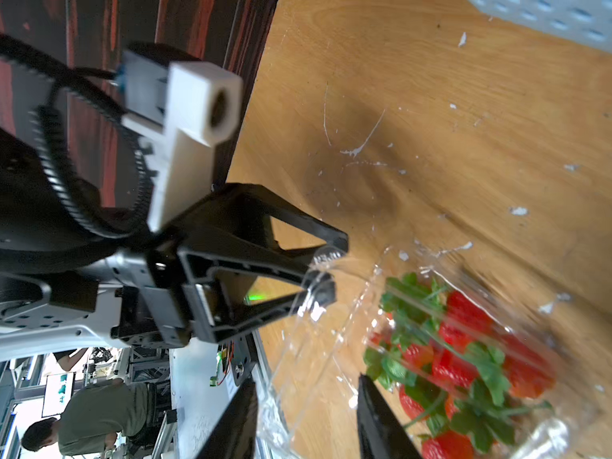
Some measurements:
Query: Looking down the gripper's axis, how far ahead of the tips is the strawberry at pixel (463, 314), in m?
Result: 0.05 meters
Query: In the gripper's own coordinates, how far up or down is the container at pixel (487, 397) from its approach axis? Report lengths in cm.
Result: 2 centimeters down
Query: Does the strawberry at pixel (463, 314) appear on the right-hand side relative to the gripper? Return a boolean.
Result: True
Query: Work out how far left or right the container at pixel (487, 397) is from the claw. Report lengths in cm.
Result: 8 centimeters right
